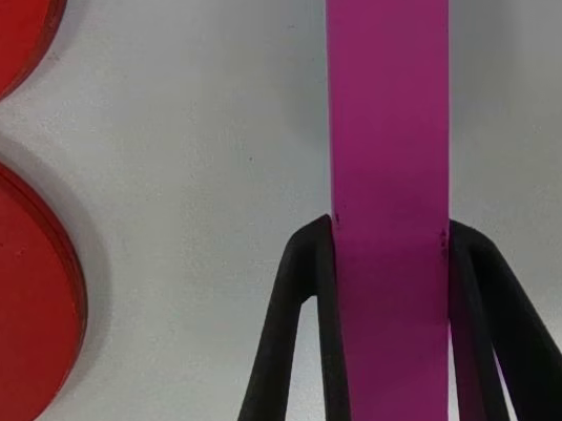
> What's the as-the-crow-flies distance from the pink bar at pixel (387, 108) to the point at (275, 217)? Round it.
4cm
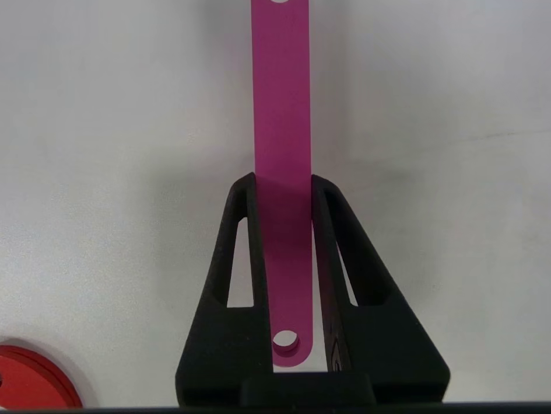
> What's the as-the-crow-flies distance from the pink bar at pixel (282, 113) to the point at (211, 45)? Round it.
5cm
